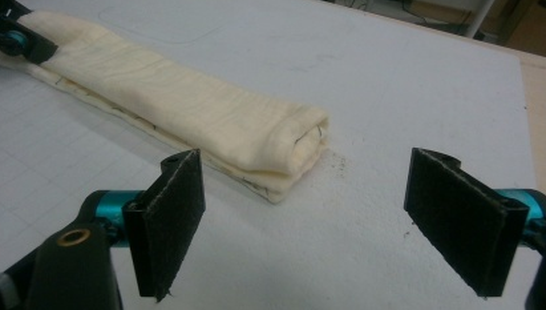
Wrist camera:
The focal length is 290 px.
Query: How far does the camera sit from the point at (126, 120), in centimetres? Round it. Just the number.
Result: 22
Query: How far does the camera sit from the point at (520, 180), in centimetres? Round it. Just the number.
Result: 20
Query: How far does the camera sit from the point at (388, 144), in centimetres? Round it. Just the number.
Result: 22
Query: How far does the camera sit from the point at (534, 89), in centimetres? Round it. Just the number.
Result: 29
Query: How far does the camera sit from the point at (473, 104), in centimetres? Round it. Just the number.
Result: 26
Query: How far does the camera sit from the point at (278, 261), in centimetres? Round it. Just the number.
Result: 15
